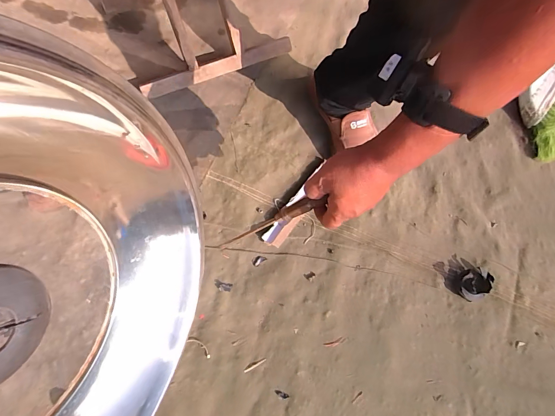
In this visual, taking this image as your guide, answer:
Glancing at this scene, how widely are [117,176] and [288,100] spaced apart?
513 mm

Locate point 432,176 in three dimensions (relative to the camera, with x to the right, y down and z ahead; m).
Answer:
(0.317, -0.065, 0.633)

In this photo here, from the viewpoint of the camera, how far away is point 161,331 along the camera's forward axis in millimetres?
257

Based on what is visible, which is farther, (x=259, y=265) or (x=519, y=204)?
(x=519, y=204)

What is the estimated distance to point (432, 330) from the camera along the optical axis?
1.745ft

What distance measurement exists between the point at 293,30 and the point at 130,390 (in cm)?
74.2

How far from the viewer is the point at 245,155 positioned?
2.015 feet

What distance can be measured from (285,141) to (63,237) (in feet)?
1.423

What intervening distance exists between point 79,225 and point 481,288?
2.289 feet

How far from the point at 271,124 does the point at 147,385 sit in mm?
507

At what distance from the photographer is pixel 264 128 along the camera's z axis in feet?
2.073

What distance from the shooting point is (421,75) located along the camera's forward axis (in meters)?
0.285

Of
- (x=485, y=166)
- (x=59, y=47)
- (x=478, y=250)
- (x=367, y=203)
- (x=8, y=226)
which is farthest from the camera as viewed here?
(x=485, y=166)

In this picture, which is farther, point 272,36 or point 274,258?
point 272,36

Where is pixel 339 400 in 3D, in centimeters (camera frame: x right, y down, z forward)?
(9.8, 30.6, 49.2)

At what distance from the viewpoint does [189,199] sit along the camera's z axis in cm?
23.9

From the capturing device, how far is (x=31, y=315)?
18.0cm

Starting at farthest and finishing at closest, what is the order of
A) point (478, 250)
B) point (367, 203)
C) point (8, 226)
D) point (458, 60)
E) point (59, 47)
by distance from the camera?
point (478, 250) > point (8, 226) > point (367, 203) > point (458, 60) > point (59, 47)

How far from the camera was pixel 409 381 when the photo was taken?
508 millimetres

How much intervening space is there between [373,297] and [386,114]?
0.370 meters

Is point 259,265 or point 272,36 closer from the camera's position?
point 259,265

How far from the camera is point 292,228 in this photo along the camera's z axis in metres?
0.578

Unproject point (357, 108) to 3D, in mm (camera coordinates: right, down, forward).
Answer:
(143, -176, 552)
